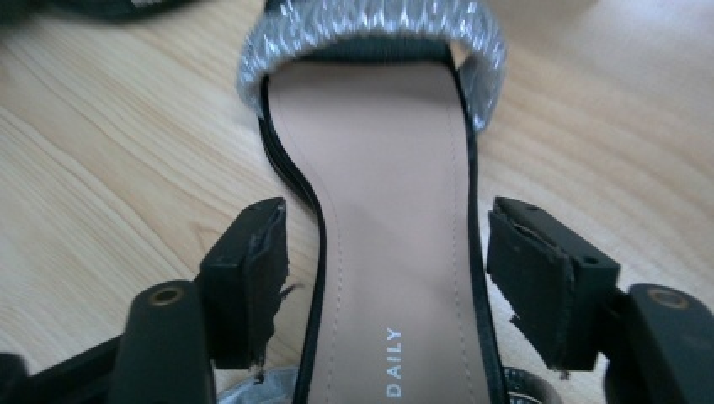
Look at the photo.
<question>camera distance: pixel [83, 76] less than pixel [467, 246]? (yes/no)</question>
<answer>No</answer>
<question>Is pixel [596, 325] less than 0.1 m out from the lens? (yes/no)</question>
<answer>Yes</answer>
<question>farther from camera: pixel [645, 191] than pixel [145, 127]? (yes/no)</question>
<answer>No</answer>
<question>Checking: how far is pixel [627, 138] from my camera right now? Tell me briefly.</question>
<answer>Close to 0.148 m.</answer>
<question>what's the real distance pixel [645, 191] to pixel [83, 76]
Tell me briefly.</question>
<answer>~0.260 m</answer>
